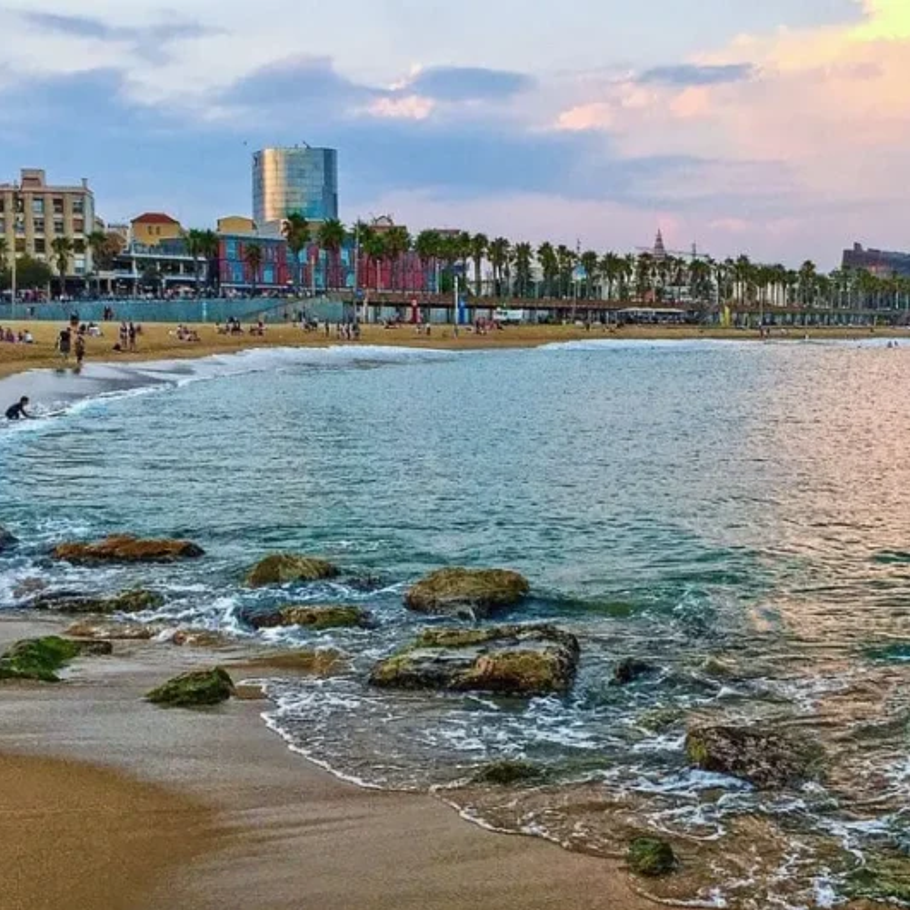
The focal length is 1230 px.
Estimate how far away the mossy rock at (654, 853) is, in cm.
686.7
